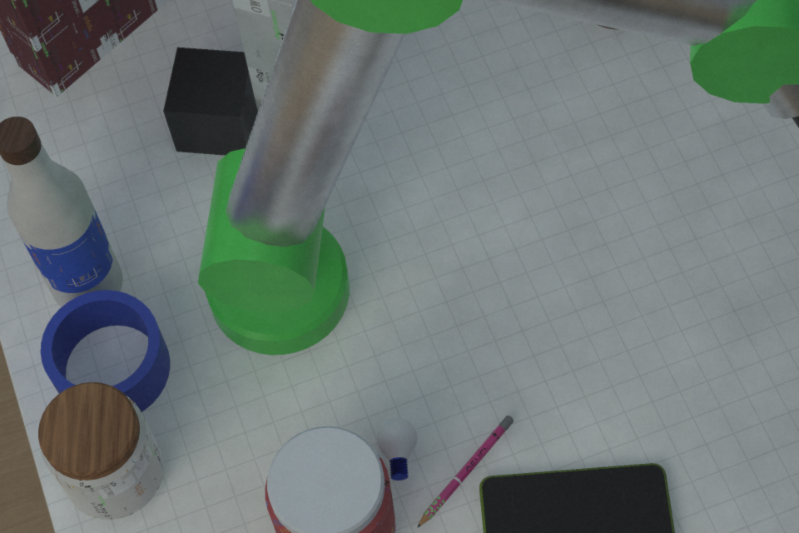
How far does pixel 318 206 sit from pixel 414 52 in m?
0.332

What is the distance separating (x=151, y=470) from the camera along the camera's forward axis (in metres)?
1.182

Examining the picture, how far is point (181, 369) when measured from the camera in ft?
4.145

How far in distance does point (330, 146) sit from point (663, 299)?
379mm

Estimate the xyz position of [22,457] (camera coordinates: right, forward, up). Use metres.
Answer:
(-0.536, 2.232, -0.272)

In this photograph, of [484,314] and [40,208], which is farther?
[484,314]

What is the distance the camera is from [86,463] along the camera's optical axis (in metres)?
1.124

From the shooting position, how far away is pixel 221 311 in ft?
4.090

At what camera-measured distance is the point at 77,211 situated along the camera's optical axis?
1.171 m

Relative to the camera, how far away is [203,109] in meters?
1.299

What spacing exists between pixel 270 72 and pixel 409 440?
317 mm

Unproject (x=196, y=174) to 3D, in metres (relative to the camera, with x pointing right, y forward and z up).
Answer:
(-0.175, 1.346, 0.079)

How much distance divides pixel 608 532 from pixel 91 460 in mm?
386

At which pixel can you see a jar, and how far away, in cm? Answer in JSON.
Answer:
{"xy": [101, 450], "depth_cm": 112.7}

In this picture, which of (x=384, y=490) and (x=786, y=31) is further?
(x=384, y=490)

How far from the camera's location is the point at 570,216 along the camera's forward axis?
131.2 cm

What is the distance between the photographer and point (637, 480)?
1.195m

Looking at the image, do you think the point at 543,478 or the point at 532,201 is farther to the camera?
the point at 532,201
